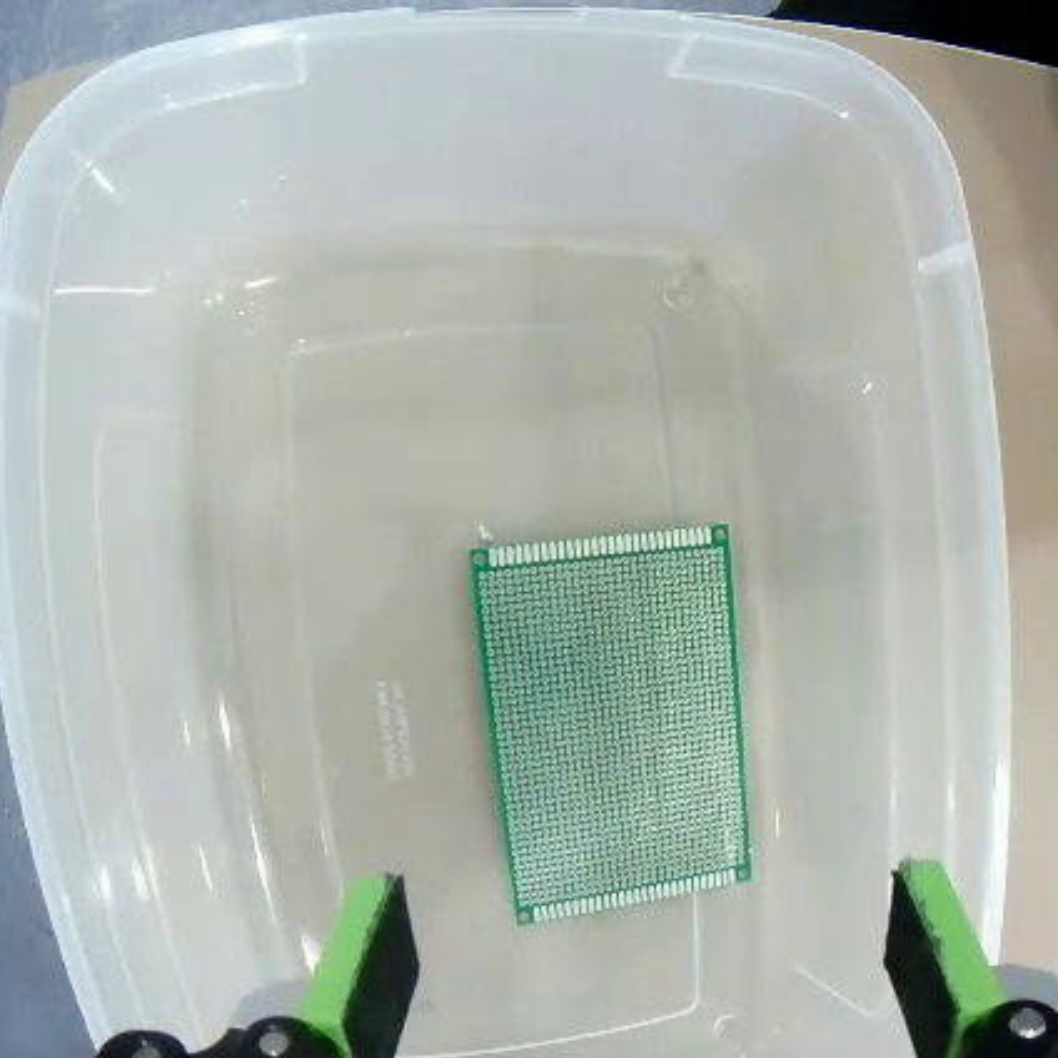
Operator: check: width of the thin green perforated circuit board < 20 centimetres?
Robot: Yes.
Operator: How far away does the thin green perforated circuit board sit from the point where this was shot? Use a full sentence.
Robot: The thin green perforated circuit board appears at a camera distance of 27 centimetres.
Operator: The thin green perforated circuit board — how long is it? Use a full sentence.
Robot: In the real world, the longest dimension of the thin green perforated circuit board is about 12 centimetres.
